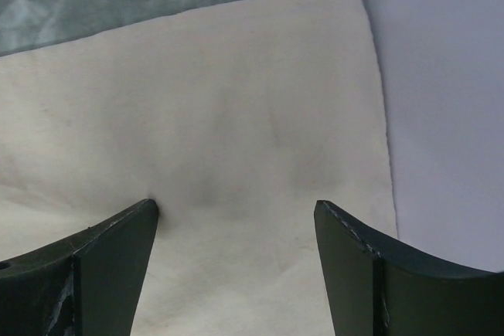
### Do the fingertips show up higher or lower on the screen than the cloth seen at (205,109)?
lower

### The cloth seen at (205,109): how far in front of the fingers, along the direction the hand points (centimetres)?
3.9

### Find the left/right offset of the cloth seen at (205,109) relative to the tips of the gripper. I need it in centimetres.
left: 1.5

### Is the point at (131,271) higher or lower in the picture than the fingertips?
lower

